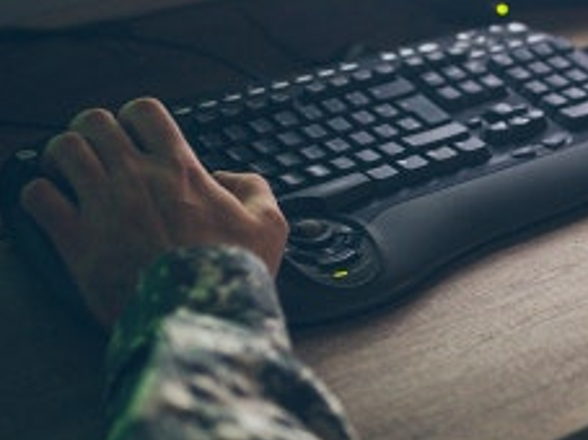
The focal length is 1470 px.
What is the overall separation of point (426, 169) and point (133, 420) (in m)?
0.37

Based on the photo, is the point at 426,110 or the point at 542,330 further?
the point at 426,110

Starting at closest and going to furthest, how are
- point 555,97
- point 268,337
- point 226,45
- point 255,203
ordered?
point 268,337 < point 255,203 < point 555,97 < point 226,45

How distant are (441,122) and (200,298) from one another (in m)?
0.32

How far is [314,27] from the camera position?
1.28m

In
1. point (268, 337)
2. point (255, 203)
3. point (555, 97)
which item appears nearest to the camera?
point (268, 337)

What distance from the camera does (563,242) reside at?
3.15 feet

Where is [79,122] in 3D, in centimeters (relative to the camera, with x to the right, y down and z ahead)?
(-13, -6, 92)

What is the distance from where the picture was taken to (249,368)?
711 mm

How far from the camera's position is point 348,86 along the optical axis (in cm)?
105

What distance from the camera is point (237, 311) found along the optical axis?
2.48 feet

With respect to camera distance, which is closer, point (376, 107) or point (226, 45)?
point (376, 107)

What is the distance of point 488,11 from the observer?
4.22 feet

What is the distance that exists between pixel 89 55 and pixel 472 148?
39cm

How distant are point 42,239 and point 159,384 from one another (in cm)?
26

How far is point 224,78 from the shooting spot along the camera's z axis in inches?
46.9

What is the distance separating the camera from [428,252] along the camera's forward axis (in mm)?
914

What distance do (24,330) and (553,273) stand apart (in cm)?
33

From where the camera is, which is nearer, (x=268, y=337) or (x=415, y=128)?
(x=268, y=337)

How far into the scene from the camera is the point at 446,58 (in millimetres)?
1089

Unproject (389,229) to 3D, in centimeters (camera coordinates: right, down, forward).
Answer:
(6, 1, 92)

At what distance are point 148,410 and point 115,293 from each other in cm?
20

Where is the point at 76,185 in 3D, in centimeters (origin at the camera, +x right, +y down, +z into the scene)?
(-13, -2, 88)
